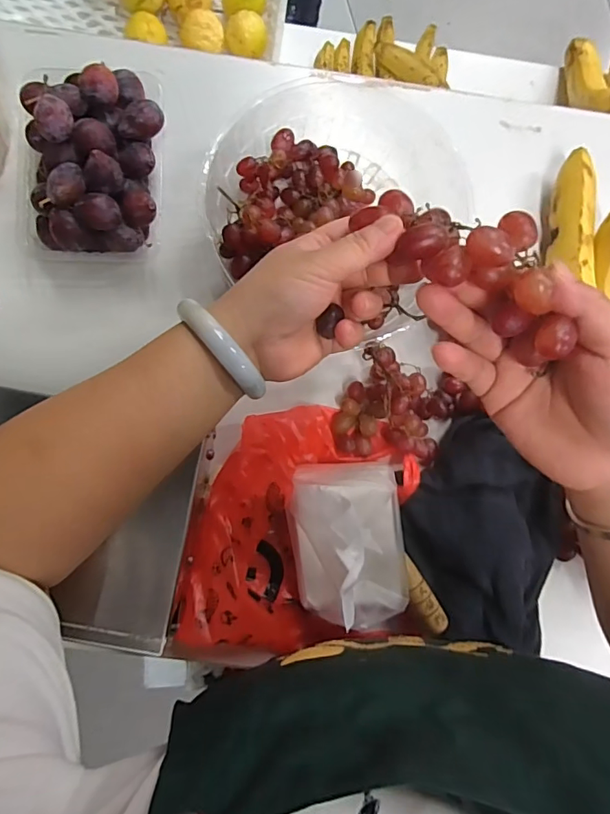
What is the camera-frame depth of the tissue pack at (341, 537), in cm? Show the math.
Edges: (340, 464), (359, 633)
True size across the view: about 15.0 cm
Size in pixels = sqrt((359 - 340)^2 + (633 - 464)^2) = 170 px
Focal length: about 480 px
Distance = focal length * true size / size in pixels = 480 * 15.0 / 170 = 42.4 cm
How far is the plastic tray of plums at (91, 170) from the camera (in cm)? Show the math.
Edges: (92, 63), (91, 253)
True size across the view: about 17.6 cm
Size in pixels = sqrt((92 - 91)^2 + (253 - 63)^2) = 190 px
Distance = focal length * true size / size in pixels = 480 * 17.6 / 190 = 44.5 cm
